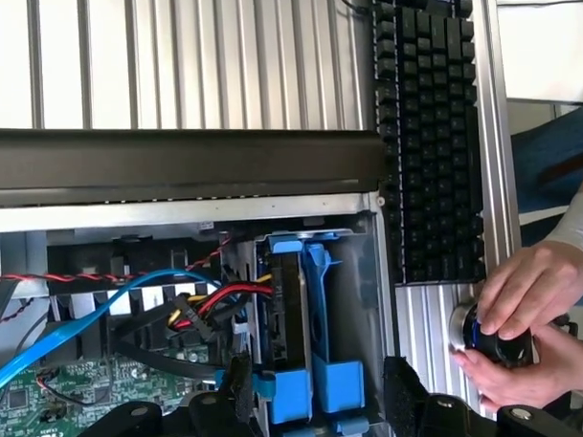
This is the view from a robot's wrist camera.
**How far back from the lens is the disk at column 290, row 320 in cm? Return JSON.**
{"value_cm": 20.9}

**How far is the dark knob at column 493, row 338 located from the disk at column 290, row 320 in cm? Return JSON.**
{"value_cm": 26.5}

**What distance separates point column 190, row 45 from the camera in cm? Return JSON.**
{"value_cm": 36.2}

**Please estimate how far the black keyboard at column 427, row 134 lies from point column 375, row 332. (in cm) Return JSON.**
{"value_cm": 23.8}

**Along the viewing direction, how far away is the dark knob at column 493, row 338 in cm? Return JSON.**
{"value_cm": 37.0}

**Need to know if the black keyboard at column 427, row 134 is further from the camera than point column 60, row 162. Return JSON.**
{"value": true}

**Which of point column 230, row 165 or point column 375, row 332 is the shorter distance from the camera? Return JSON.**
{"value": "point column 230, row 165"}

**Distance, point column 120, row 287 to point column 230, row 165 in cm? Return JSON.**
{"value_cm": 10.9}

